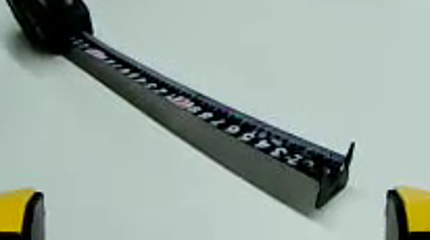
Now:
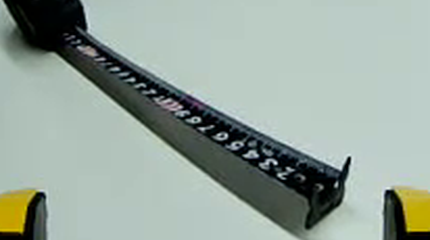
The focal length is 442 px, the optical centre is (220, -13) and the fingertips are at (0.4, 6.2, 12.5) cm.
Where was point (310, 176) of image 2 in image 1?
[318, 162]
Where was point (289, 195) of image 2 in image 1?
[299, 178]
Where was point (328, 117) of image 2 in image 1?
[330, 110]
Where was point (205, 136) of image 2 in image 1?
[218, 130]
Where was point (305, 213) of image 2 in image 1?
[315, 194]
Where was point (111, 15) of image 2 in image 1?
[113, 18]
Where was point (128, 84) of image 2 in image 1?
[139, 84]
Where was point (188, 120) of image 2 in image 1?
[201, 115]
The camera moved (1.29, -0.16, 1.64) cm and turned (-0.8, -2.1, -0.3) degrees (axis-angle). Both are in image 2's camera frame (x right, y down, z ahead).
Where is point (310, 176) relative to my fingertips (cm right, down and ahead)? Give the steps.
Match in image 1: (318, 162)
Lens distortion: noticeable, but triangulation still works here
Corrected for the turn = (318, 162) rotated by (0.8, 2.1, 0.3) degrees = (334, 157)
Parallax in x = 334 − 310 = 24 px
Pixels from centre = 334 − 220 = 114 px
Depth = (focal length × move right − pixels from centre × move ahead) / parallax = (442 × 1.29 − 114 × 1.64) / 24 = (570.18 − 186.96) / 24 = 383.22 / 24 = 16.0 cm
Right of the camera ≈ 3.5 cm
Down from the camera ≈ 7.4 cm
From the fingertips = (right, down, depth) − fingertips = (3.5, 7.4, 16.0) − (0.4, 6.2, 12.5) = (3.1, 1.2, 3.5) cm
Would closing now pinch that exact spot? no
